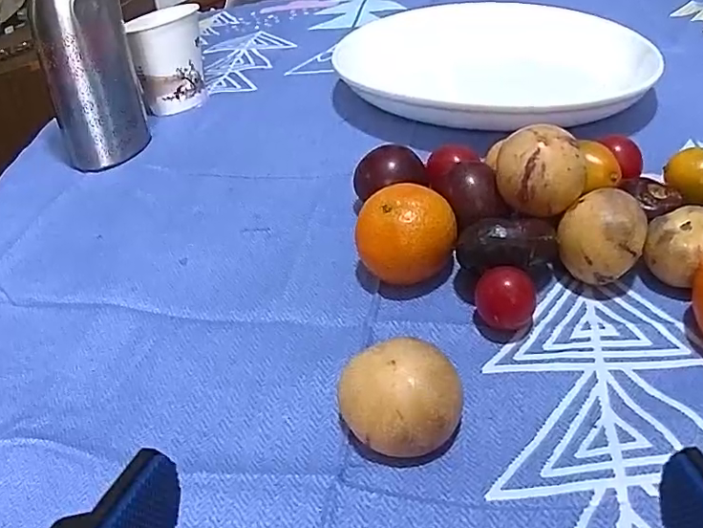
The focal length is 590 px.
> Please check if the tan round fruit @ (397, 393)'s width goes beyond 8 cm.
No.
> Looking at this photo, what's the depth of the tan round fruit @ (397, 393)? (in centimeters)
Looks like 20.1 cm.
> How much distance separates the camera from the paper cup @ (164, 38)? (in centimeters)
It's roughly 41.7 cm from the lens.
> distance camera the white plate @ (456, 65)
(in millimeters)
Roughly 475 mm.
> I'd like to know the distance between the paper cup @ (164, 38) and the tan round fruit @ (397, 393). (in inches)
I get 15.0 in.
